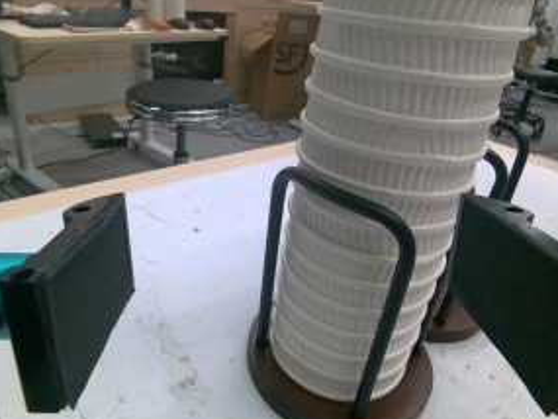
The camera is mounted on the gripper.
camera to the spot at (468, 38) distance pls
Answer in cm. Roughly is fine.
14
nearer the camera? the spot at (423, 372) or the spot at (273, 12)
spot at (423, 372)
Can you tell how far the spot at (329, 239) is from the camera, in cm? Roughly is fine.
18
